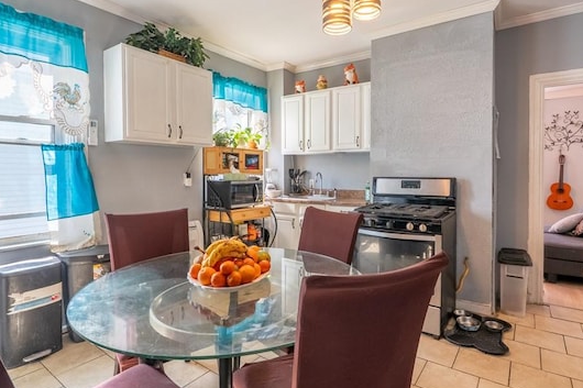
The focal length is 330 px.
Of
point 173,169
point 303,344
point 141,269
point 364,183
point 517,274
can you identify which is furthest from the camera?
point 364,183

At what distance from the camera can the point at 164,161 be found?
331cm

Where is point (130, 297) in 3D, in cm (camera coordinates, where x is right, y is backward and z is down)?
(-69, -145, 44)

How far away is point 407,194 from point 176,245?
211 cm

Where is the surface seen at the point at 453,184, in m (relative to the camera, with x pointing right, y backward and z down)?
(1.45, -2.93, -0.09)

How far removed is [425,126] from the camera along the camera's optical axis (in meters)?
3.07

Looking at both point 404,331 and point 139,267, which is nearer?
point 404,331

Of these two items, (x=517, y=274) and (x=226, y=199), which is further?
(x=226, y=199)

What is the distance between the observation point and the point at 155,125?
2904mm

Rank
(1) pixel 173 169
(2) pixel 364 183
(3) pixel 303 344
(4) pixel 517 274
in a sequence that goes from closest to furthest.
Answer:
1. (3) pixel 303 344
2. (4) pixel 517 274
3. (1) pixel 173 169
4. (2) pixel 364 183

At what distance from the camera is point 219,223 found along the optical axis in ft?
12.5

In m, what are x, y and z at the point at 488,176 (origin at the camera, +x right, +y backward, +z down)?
(1.69, -2.79, -0.15)

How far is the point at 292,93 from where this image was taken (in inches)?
179

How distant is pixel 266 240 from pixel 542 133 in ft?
10.1

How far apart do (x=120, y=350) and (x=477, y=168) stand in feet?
9.43

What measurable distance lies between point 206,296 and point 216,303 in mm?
94

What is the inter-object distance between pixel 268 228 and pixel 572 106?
4.64 m

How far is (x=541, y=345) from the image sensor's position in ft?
7.80

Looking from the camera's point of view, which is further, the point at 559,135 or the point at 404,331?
the point at 559,135

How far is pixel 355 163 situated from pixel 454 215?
5.15ft

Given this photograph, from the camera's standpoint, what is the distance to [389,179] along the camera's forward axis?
3.26 m

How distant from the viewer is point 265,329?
46.1 inches

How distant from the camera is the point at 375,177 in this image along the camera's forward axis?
11.0ft
